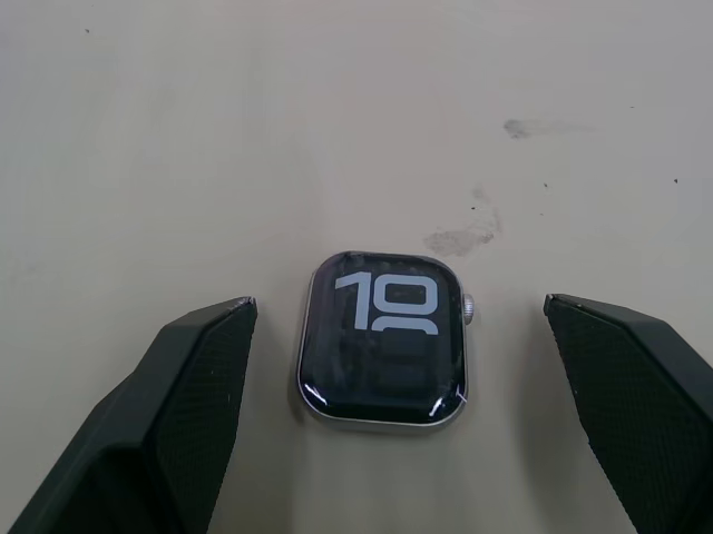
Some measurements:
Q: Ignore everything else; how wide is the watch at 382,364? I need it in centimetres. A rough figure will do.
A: 4
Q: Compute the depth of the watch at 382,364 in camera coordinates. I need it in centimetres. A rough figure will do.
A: 9
